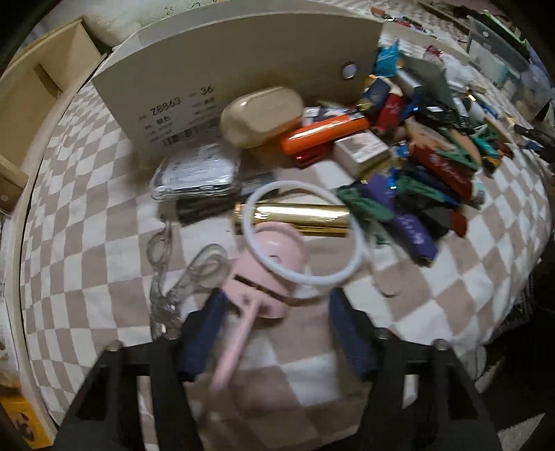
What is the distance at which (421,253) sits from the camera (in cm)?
12.8

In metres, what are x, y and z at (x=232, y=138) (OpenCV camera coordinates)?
(-0.032, -0.074, 0.144)

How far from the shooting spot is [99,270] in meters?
0.139

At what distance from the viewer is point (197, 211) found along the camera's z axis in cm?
14.9

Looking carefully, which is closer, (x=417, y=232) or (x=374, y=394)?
(x=374, y=394)

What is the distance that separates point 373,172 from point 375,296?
0.099 meters

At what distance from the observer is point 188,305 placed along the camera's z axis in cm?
13.0

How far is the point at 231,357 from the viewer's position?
98 millimetres

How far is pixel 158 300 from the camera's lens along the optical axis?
131 millimetres

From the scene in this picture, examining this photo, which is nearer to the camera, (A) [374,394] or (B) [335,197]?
(A) [374,394]

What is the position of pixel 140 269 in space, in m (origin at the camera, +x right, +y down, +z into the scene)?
(-0.104, 0.024, 0.140)

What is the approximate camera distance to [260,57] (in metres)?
0.125

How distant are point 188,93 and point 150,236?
12.0 centimetres

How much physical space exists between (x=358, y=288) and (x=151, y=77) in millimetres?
211

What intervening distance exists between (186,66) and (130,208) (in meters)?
0.129

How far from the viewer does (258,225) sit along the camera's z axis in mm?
136

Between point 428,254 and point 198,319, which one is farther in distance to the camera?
point 428,254

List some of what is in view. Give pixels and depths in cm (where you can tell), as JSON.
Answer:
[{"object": "white ring", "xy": [350, 271]}, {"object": "orange tube", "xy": [323, 134], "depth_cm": 15.9}, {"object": "beige box wall", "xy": [225, 56]}, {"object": "cream case", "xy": [260, 115], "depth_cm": 13.5}, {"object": "pink clip", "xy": [267, 274], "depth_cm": 11.7}, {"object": "checkered bedspread", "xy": [87, 243]}]
